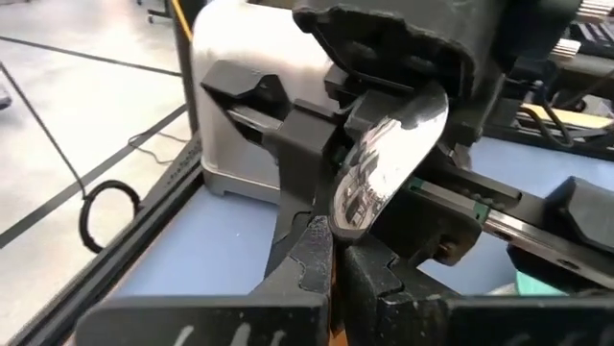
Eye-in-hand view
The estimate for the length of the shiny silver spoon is 0.053 metres.
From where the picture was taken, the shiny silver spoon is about 0.090 metres away.
